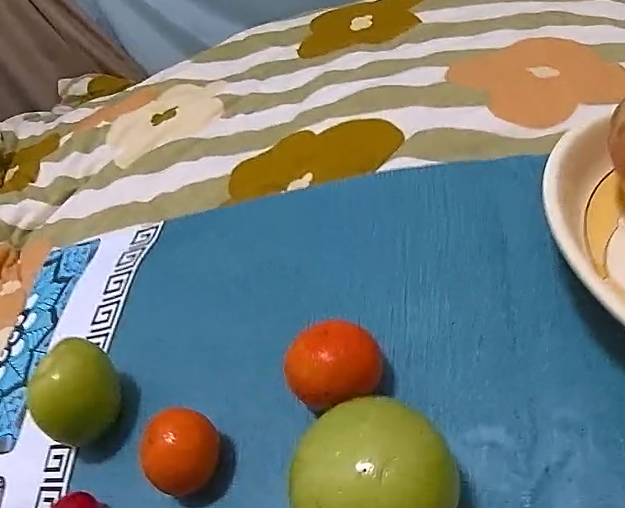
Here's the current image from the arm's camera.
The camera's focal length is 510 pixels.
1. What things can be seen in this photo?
Green and orange round fruits, part of a red item, a cream dish with something in it, a blue mat and a flowered, striped bedcover.
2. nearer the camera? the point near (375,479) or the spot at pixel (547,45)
the point near (375,479)
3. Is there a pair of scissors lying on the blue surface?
No, there are no scissors in view on the blue surface.
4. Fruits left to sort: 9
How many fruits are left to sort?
9 fruits
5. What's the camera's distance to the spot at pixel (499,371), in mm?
186 mm
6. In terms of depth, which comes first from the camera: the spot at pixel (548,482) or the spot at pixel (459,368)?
the spot at pixel (548,482)
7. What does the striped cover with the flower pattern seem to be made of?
Soft fabric
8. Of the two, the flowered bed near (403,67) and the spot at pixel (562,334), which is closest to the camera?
the spot at pixel (562,334)
